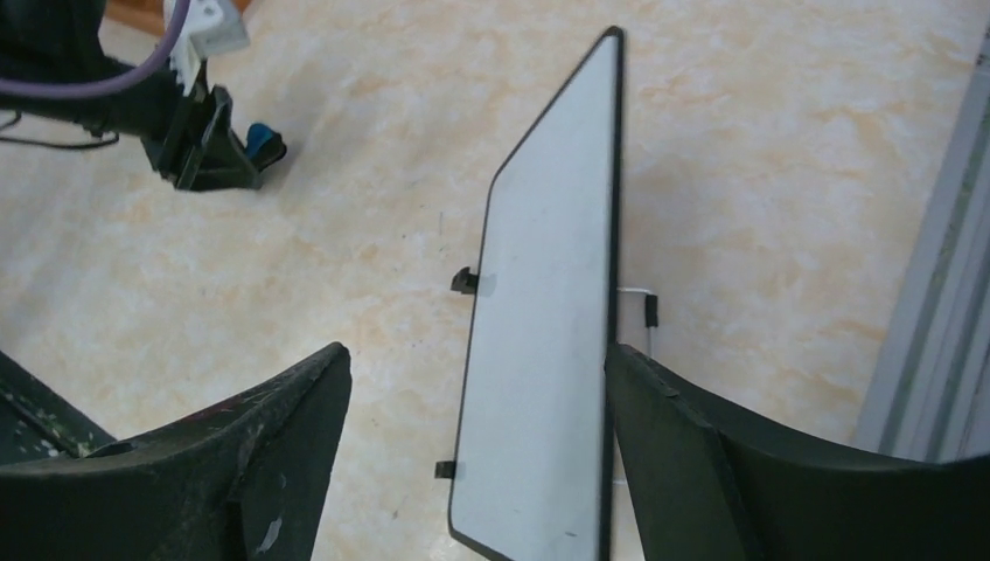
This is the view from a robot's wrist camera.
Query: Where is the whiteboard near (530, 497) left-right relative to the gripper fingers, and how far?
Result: right: 0.022 meters
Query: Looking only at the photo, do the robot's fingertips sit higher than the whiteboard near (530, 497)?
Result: yes
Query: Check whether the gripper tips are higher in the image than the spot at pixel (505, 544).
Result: yes
